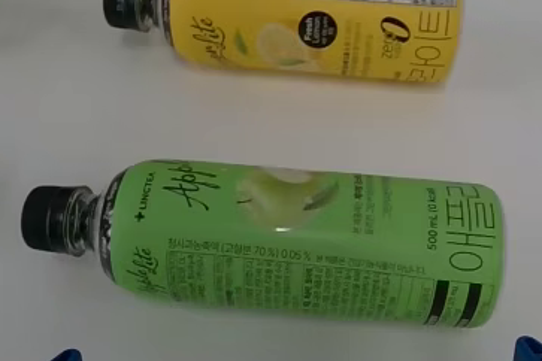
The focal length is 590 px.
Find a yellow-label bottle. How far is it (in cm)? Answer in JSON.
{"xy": [285, 15], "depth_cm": 31.7}
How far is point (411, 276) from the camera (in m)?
0.229
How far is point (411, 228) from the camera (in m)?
0.231
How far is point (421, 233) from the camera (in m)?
0.230
